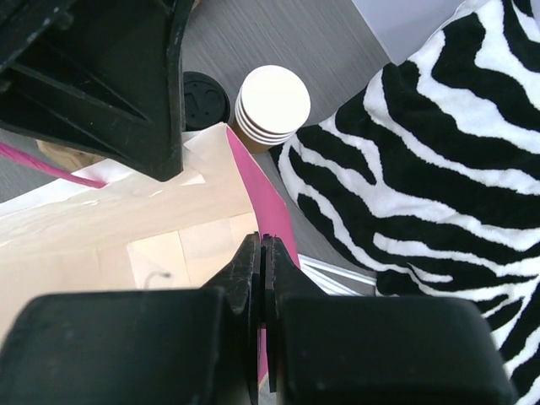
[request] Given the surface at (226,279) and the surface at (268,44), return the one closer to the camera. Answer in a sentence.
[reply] Of the surface at (226,279) and the surface at (268,44), nearest the camera position is the surface at (226,279).
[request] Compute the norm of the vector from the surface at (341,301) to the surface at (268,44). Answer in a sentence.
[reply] From the surface at (341,301) to the surface at (268,44) it is 59.6 centimetres.
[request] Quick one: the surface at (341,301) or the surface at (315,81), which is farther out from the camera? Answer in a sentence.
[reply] In this photo, of the surface at (315,81) and the surface at (341,301), the more distant one is the surface at (315,81).
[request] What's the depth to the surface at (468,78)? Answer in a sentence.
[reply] The range from the camera to the surface at (468,78) is 40.3 centimetres.
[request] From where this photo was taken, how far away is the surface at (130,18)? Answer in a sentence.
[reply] In this image, the depth of the surface at (130,18) is roughly 8.9 centimetres.
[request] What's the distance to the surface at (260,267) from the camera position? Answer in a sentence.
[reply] In camera coordinates, the surface at (260,267) has a depth of 10.3 centimetres.
